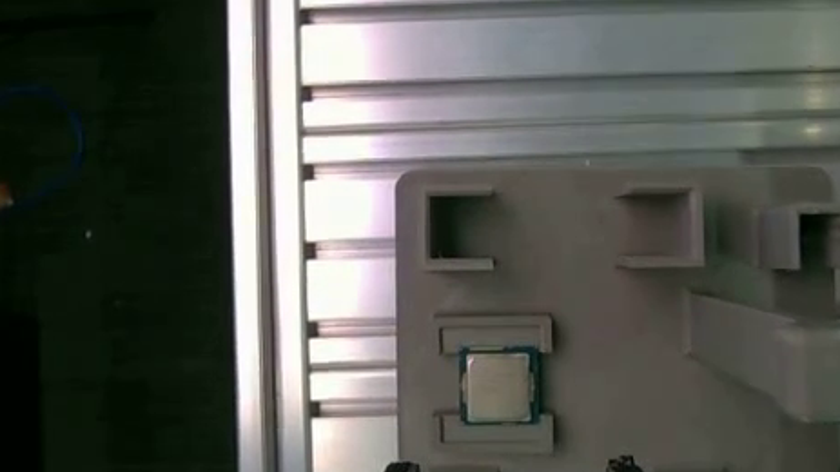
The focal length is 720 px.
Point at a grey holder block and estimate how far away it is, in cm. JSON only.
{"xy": [528, 436], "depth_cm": 34.3}
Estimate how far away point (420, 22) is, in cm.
36.8
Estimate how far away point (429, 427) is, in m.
0.35
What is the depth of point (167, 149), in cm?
123.1
